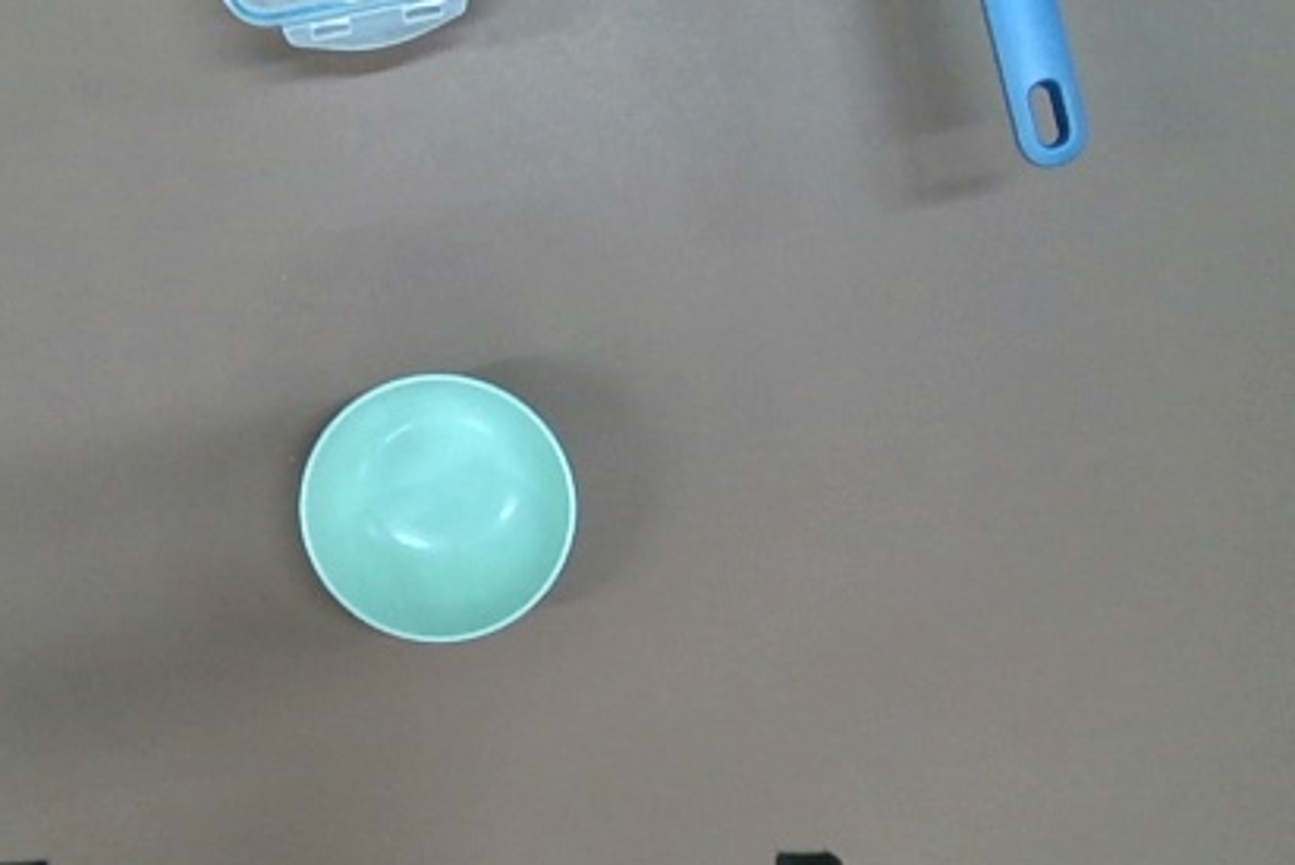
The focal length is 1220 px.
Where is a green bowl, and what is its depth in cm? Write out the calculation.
Pixel: (438, 507)
Endpoints: (300, 509), (576, 509)
Size in the image = 576 - 300 = 276 px
Real size ≈ 13.7 cm
Distance from the camera = focal length * real size / size in the image = 1220 * 13.7 / 276 = 60.6 cm
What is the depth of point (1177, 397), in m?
0.635
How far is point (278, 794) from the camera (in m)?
0.673
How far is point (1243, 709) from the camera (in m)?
0.668
